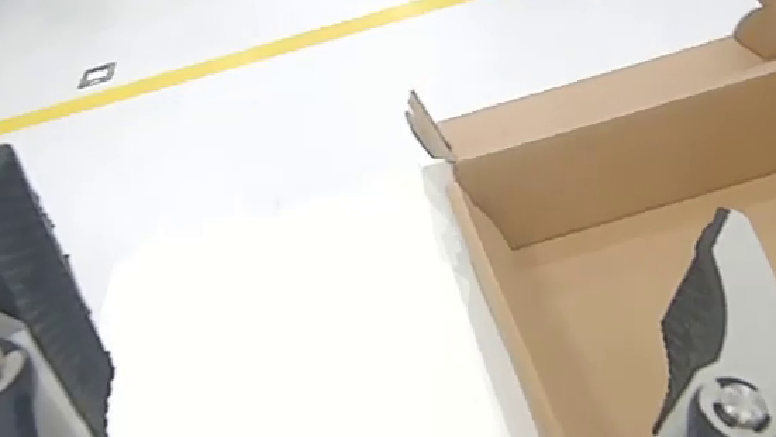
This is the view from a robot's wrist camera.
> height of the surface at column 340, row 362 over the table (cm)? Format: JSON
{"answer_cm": 0.0}
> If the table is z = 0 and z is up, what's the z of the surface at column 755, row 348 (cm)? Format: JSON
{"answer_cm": 23.7}
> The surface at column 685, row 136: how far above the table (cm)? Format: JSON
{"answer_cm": 3.5}
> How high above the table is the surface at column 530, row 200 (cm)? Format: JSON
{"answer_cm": 2.7}
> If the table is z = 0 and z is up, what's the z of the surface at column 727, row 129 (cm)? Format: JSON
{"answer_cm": 3.1}
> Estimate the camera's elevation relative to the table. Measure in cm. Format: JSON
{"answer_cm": 32.5}
